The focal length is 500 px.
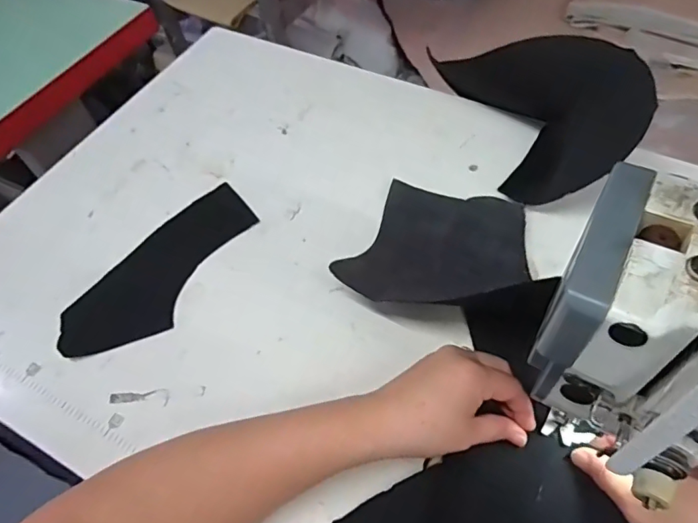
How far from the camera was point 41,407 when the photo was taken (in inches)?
16.83

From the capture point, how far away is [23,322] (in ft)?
1.552

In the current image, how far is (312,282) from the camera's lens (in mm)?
473

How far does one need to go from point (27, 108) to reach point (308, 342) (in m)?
0.496

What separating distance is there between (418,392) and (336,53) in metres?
1.348

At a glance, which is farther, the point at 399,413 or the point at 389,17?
the point at 389,17

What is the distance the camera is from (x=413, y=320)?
1.443 feet

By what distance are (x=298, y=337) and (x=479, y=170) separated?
259mm

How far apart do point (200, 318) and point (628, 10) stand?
1324mm

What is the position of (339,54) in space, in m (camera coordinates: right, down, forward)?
(-0.025, -0.600, 1.492)

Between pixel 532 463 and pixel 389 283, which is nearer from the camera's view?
pixel 532 463

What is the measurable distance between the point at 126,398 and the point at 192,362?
0.059 metres

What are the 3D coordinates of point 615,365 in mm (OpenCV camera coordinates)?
(113, 44, 207)

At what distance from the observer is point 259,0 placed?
101.5cm

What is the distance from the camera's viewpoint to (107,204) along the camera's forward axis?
54.7cm

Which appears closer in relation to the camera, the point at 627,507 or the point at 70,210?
the point at 627,507

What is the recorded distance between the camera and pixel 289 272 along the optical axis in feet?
1.580

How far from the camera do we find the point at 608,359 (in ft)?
0.675

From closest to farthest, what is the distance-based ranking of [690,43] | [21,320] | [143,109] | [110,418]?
[110,418] → [21,320] → [143,109] → [690,43]

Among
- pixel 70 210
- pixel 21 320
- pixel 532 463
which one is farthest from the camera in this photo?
pixel 70 210

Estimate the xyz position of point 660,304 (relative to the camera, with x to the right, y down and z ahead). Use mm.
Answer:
(114, 16, 179)

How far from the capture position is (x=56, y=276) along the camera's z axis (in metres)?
0.496

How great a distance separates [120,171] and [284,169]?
0.594ft
